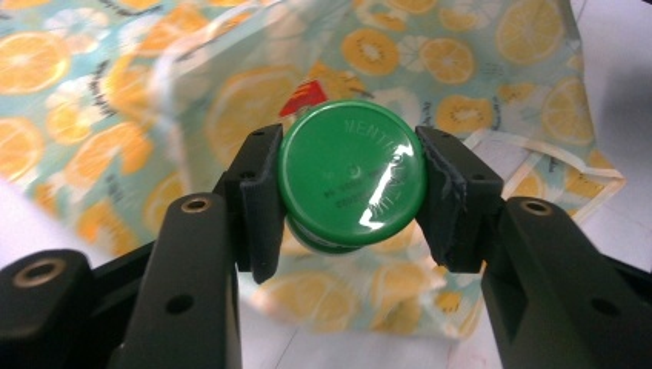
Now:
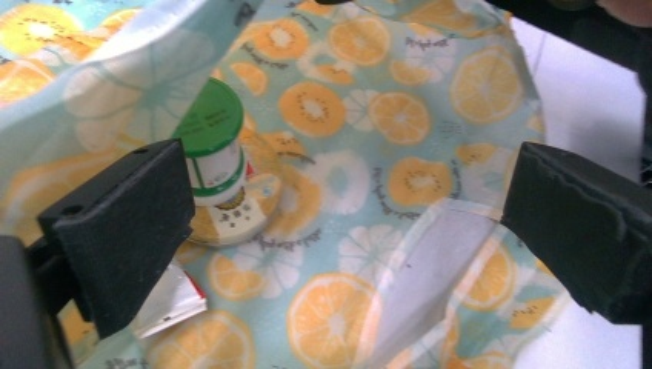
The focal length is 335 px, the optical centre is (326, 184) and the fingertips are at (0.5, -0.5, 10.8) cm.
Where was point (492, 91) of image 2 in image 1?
[535, 34]
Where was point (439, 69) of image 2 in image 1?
[485, 15]
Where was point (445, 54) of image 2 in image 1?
[492, 1]
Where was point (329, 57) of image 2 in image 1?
[384, 6]
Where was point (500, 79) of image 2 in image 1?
[544, 21]
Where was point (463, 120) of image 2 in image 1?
[505, 62]
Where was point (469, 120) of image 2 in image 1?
[511, 62]
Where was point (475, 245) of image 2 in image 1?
[511, 169]
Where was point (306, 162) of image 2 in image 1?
[366, 96]
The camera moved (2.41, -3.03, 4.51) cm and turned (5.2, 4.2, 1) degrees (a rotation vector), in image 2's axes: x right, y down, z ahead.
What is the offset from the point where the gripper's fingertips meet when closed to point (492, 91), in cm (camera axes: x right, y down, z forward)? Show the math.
In image 1: (535, 34)
Lens distortion: small, but the parallax is too slight for a reliable depth
Depth ≈ 23.5 cm
Right of the camera ≈ 11.8 cm
Down from the camera ≈ -6.6 cm
Offset = (right, down, depth) − fingertips = (11.8, -6.6, 23.5) − (0.5, -0.5, 10.8) = (11.3, -6.1, 12.7) cm
Would the fingertips close on that exact spot? no
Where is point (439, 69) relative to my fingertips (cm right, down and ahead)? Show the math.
In image 1: (485, 15)
Lens distortion: small, but the parallax is too slight for a reliable depth
Depth ≈ 26.0 cm
Right of the camera = (x − centre x) × depth / focal length = (439 − 326) × 26.0 / 335 = 8.8 cm
Down from the camera = (y − centre y) × depth / focal length = (69 − 184) × 26.0 / 335 = -8.9 cm
Offset = (right, down, depth) − fingertips = (8.8, -8.9, 26.0) − (0.5, -0.5, 10.8) = (8.3, -8.4, 15.2) cm
Would the fingertips close on that exact spot? no
